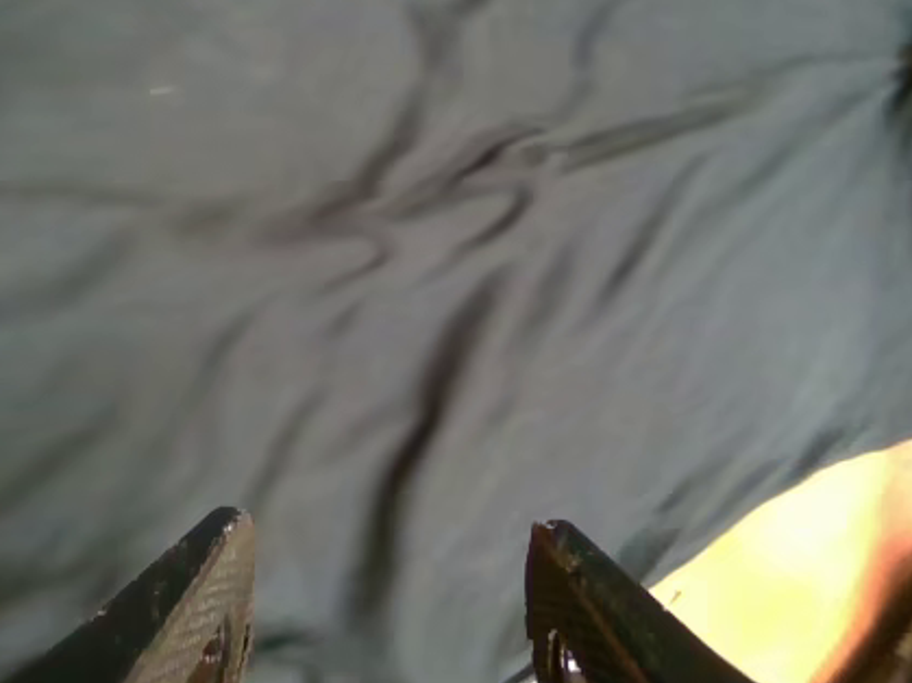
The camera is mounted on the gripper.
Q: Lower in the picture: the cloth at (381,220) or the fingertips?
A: The fingertips.
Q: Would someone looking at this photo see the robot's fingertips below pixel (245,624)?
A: No.
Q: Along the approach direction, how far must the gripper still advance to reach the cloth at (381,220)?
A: 5.3 inches.
